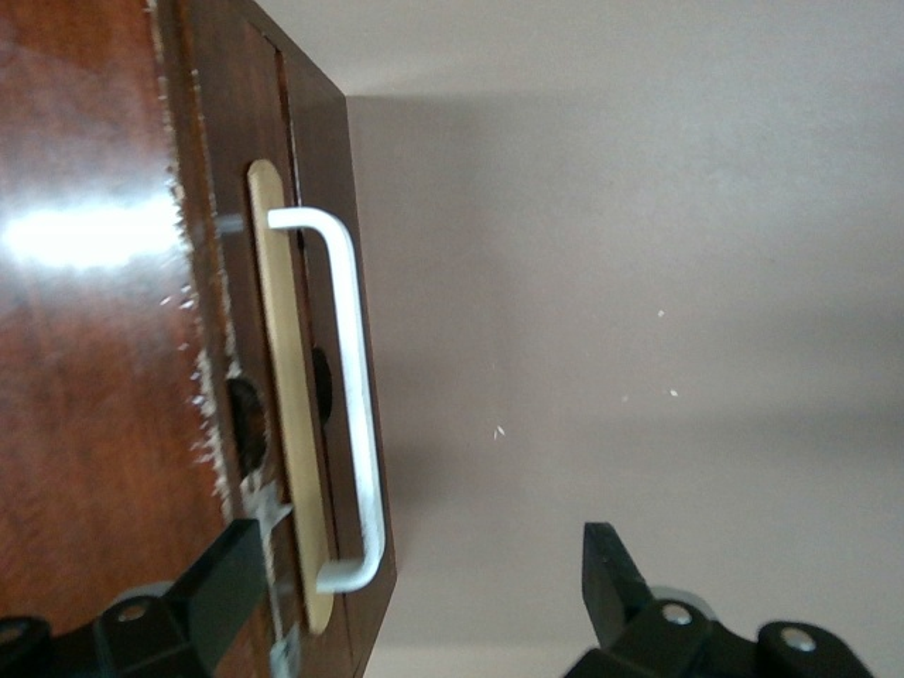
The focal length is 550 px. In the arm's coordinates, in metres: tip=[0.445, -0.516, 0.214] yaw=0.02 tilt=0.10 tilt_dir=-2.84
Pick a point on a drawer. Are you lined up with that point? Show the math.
Drawer: pixel (308, 351)
Going straight down, the gripper lands at: (472, 395)
Error right in the picture ≈ -0.065 m
Error up in the picture ≈ 0.051 m
Picture right, in the arm's axes = (cos(yaw), sin(yaw)) = (cos(0.02), sin(0.02)) = (1.000, 0.020)
Picture up, in the arm's axes = (-sin(yaw), cos(yaw)) = (-0.020, 1.000)
Move = error right * picture right + error up * picture up = -0.065 * (1.000, 0.020) + 0.051 * (-0.020, 1.000) = (-0.066, 0.050) m
New position = tip + move = (0.445, -0.516) + (-0.066, 0.050) = (0.379, -0.466) m
Distance to move = sqrt((-0.066)^2 + 0.050^2) = 0.083 m
Lined up (within 0.02 m)? 0.083 >= 0.02, so no
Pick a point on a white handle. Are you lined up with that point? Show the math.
White handle: pixel (351, 396)
Going straight down, the gripper lands at: (472, 395)
Error right in the picture ≈ -0.038 m
Error up in the picture ≈ 0.035 m
Picture right, in the arm's axes = (cos(yaw), sin(yaw)) = (cos(0.02), sin(0.02)) = (1.000, 0.020)
Picture up, in the arm's axes = (-sin(yaw), cos(yaw)) = (-0.020, 1.000)
Move = error right * picture right + error up * picture up = -0.038 * (1.000, 0.020) + 0.035 * (-0.020, 1.000) = (-0.039, 0.034) m
New position = tip + move = (0.445, -0.516) + (-0.039, 0.034) = (0.406, -0.482) m
Distance to move = sqrt((-0.039)^2 + 0.034^2) = 0.052 m
Lined up (within 0.02 m)? 0.052 >= 0.02, so no
